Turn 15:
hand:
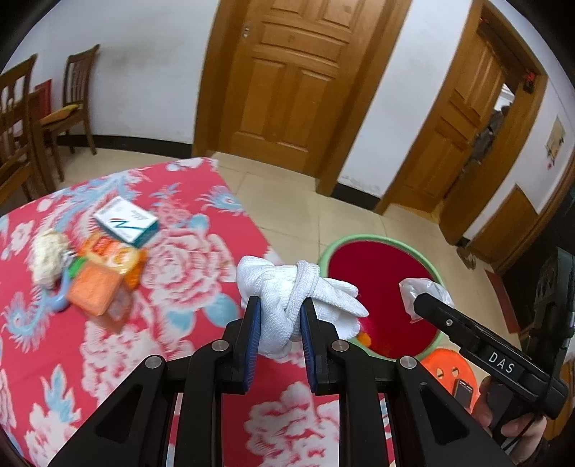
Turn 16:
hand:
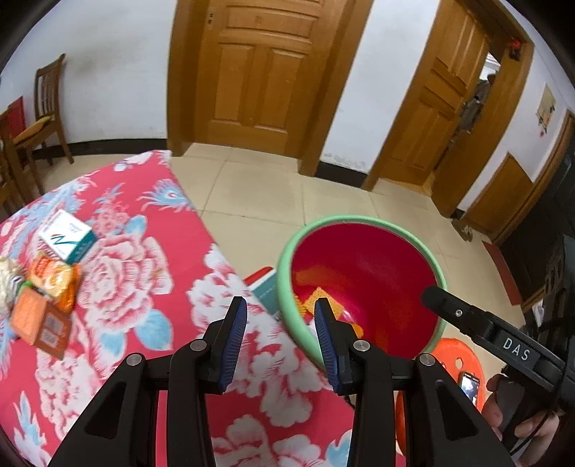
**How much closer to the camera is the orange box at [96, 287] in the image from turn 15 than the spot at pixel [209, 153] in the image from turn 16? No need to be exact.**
47 inches

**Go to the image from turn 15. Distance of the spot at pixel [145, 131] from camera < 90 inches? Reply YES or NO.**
YES

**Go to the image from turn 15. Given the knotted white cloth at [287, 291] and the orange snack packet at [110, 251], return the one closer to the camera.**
the knotted white cloth

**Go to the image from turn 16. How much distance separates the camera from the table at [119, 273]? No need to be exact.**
7 inches

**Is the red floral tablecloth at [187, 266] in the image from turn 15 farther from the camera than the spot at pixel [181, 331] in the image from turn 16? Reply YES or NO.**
YES

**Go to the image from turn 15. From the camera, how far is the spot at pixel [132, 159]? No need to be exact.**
49 inches

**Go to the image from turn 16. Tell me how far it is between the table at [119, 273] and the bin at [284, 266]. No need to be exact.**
7 inches

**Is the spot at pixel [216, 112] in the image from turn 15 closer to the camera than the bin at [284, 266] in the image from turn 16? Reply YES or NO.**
NO

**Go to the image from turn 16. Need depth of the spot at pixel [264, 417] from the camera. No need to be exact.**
5 inches

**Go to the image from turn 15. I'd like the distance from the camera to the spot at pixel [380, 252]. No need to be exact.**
16 inches

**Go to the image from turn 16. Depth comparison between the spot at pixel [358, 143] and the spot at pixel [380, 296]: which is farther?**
the spot at pixel [358, 143]

